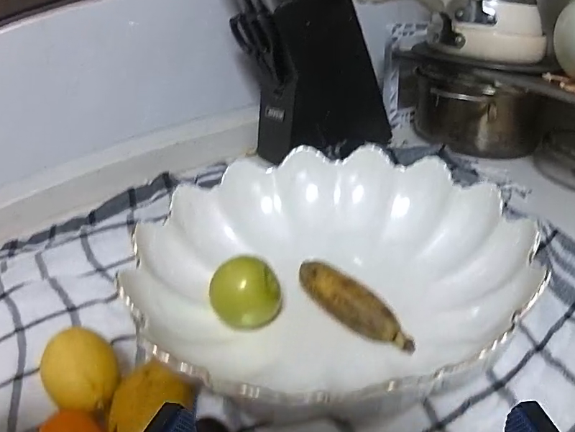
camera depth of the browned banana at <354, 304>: 28.8 centimeters
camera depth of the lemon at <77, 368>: 22.1 centimeters
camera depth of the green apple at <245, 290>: 27.8 centimeters
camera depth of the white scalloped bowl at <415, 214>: 38.5 centimeters
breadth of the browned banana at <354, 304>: 2.9 centimeters
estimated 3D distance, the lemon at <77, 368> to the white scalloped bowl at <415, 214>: 29.3 centimeters
